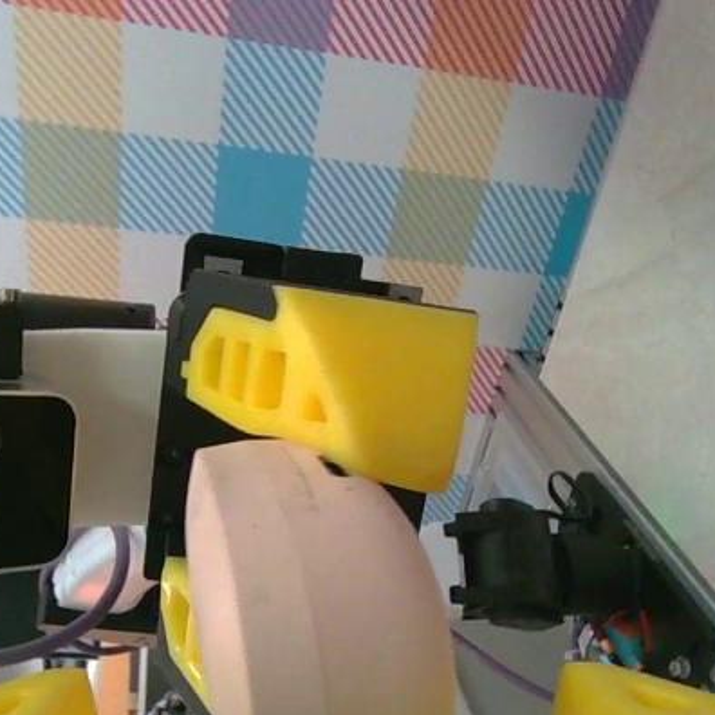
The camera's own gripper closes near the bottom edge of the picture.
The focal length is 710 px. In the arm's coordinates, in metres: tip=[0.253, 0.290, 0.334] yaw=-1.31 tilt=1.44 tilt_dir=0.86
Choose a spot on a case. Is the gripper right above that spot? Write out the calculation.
Case: at (309, 632)
Where the gripper would land: right of the image
Offset right in the image: about 0.016 m, ignoring height (the point only appears left of the landing spot because of the viewpoint)
Offset up in the image: about 0.005 m
Image right, in the arm's axes = (cos(yaw), sin(yaw)) = (cos(-1.31), sin(-1.31)) = (0.258, -0.966)
Image up, in the arm's axes = (-sin(yaw), cos(yaw)) = (0.966, 0.258)
Move = offset right * image right + offset up * image up = 0.016 * (0.258, -0.966) + 0.005 * (0.966, 0.258) = (0.009, -0.014) m
Target = tip + move = (0.253, 0.290) + (0.009, -0.014) = (0.262, 0.276) m
Length of the move = sqrt(0.009^2 + (-0.014)^2) = 0.017 m
Lined up (within 0.02 m)? 0.017 < 0.02, so yes
